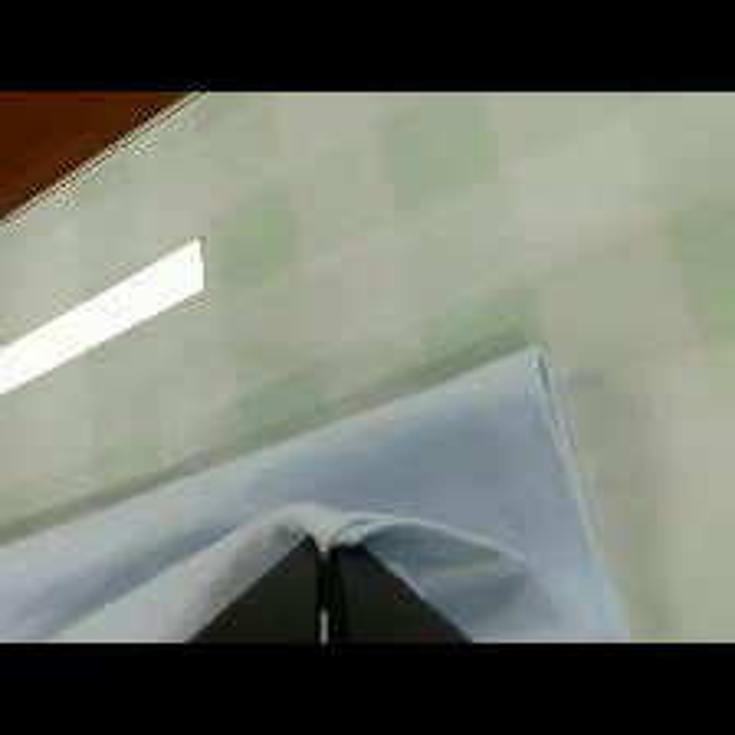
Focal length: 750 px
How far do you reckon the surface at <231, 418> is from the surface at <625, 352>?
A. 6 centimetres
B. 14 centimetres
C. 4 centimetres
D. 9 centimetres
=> B
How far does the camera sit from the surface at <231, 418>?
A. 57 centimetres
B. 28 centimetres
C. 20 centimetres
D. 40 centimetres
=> B
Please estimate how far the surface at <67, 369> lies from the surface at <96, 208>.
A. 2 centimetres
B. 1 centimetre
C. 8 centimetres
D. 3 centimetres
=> C
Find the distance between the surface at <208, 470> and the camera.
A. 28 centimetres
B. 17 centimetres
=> A
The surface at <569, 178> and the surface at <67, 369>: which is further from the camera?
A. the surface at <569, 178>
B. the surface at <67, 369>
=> B
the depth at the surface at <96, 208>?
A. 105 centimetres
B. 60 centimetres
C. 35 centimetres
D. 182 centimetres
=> C
